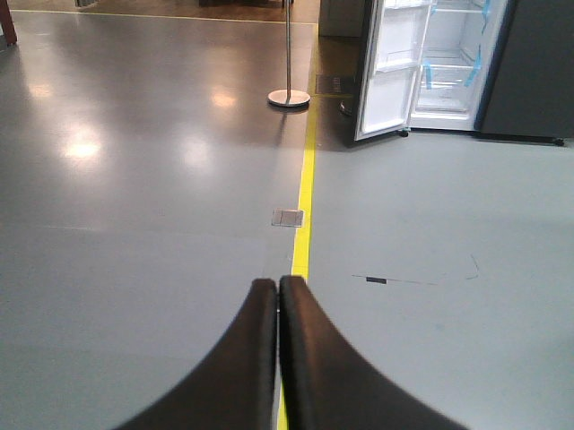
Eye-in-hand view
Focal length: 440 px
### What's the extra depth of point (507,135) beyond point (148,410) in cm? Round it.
233 cm more distance.

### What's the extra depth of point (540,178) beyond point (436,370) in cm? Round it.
87 cm more distance.

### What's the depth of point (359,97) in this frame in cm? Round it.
It's 213 cm away.

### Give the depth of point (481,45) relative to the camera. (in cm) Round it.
Point (481,45) sits about 232 cm away.

